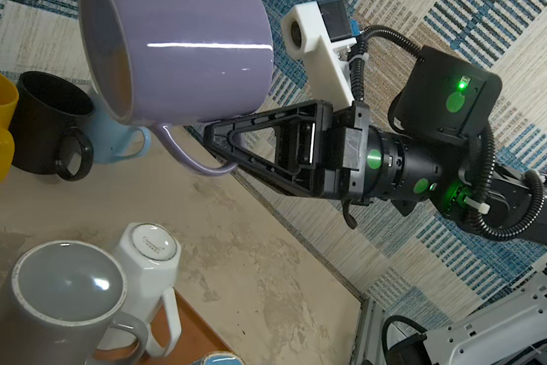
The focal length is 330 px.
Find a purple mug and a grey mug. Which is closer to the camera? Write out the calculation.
Purple mug: at (175, 26), depth: about 17.3 cm
Grey mug: at (59, 300), depth: about 23.7 cm
Compare the depths: 17.3 < 23.7
Closer: purple mug
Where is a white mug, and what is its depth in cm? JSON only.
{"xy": [145, 252], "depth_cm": 31.6}
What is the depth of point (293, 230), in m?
0.834
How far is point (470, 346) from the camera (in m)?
0.451
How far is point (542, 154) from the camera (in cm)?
64.6
